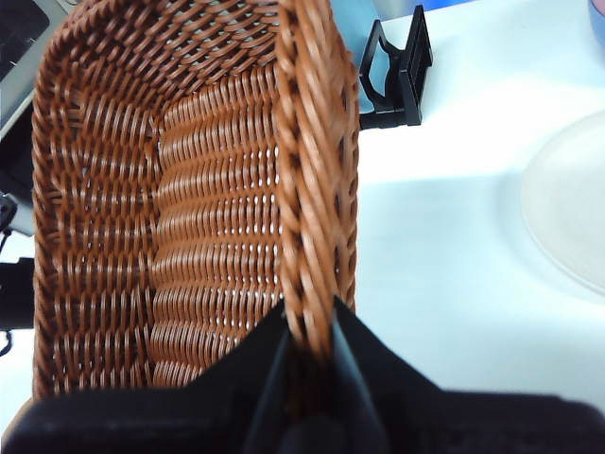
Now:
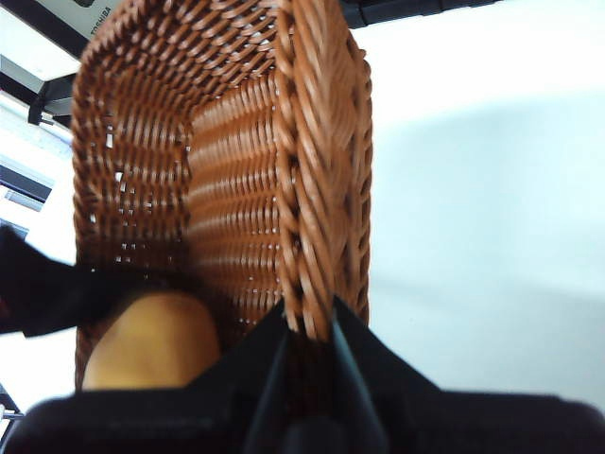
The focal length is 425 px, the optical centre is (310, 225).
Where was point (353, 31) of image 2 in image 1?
hidden
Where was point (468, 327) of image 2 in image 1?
hidden
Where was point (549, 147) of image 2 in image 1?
hidden
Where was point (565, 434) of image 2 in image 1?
on the gripper
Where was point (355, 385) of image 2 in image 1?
on the gripper
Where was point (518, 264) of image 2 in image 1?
hidden
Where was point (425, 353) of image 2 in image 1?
hidden
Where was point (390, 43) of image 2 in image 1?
hidden
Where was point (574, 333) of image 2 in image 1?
hidden
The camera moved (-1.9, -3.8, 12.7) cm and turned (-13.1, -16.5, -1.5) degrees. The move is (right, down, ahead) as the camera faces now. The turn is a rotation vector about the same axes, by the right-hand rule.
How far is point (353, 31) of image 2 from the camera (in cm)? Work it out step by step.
Match in image 1: hidden, so can't triangulate
Depth ~ 51.6 cm
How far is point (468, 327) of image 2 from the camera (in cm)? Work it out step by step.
Match in image 1: hidden, so can't triangulate
Depth ~ 29.7 cm
